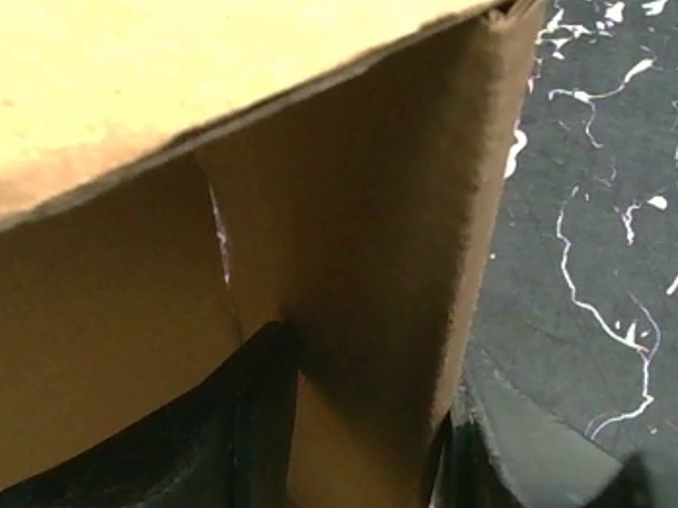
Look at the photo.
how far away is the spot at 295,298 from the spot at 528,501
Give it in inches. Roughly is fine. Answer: 3
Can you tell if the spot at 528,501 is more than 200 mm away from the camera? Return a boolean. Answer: False
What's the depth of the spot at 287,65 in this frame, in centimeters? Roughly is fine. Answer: 7
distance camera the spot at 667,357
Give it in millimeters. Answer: 240
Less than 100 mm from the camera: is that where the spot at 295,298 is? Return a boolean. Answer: False
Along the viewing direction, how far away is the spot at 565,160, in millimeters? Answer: 293
